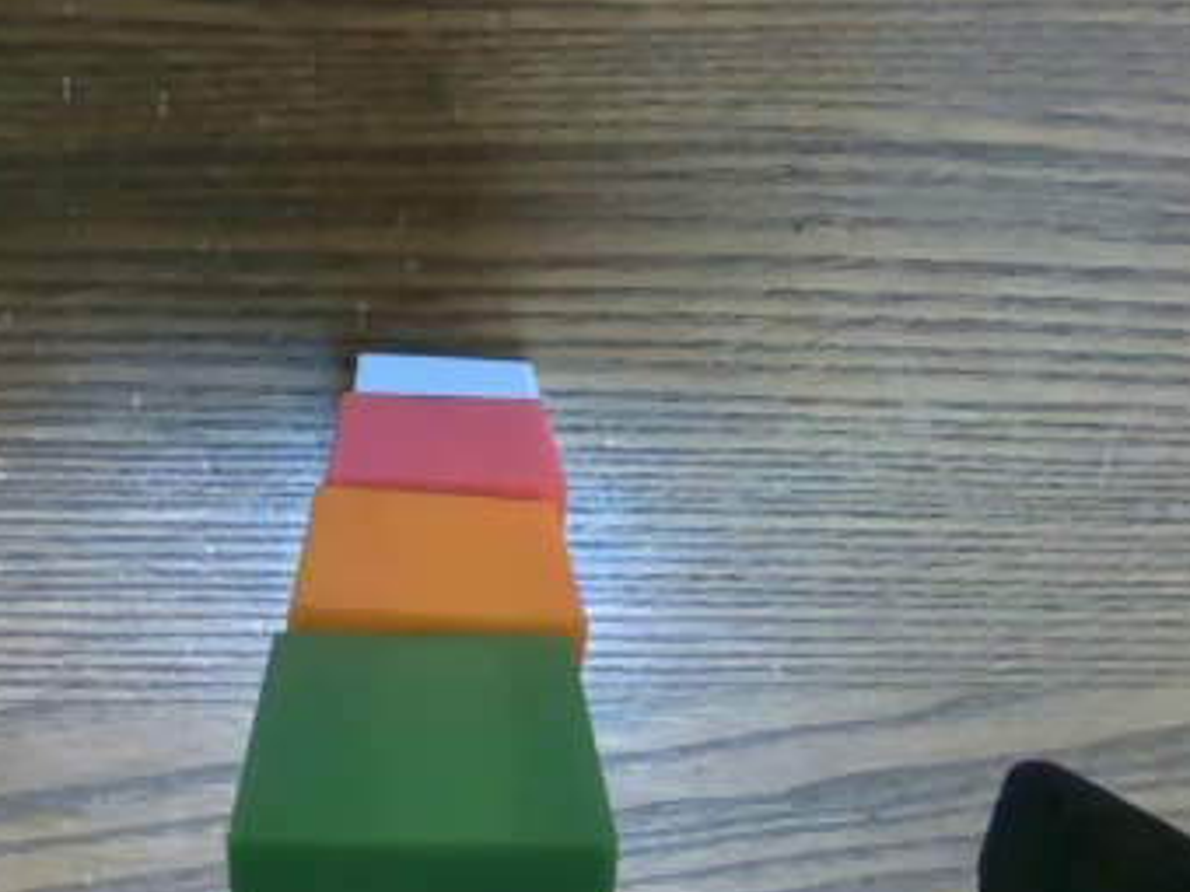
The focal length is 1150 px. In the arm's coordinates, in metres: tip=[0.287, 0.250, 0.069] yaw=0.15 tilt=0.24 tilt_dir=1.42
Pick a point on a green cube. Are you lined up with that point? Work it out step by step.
Green cube: at (425, 823)
Spot straight below the gripper: (433, 805)
Offset right in the image ≈ 0.000 m
Offset up in the image ≈ 0.011 m
Image right, in the arm's axes = (cos(yaw), sin(yaw)) = (cos(0.15), sin(0.15)) = (0.989, 0.149)
Image up, in the arm's axes = (-sin(yaw), cos(yaw)) = (-0.149, 0.989)
Move = offset right * image right + offset up * image up = 0.000 * (0.989, 0.149) + 0.011 * (-0.149, 0.989) = (-0.002, 0.011) m
New position = tip + move = (0.287, 0.250) + (-0.002, 0.011) = (0.285, 0.261) m
Distance to move = sqrt((-0.002)^2 + 0.011^2) = 0.011 m
Lined up (within 0.02 m)? 0.011 < 0.02, so yes
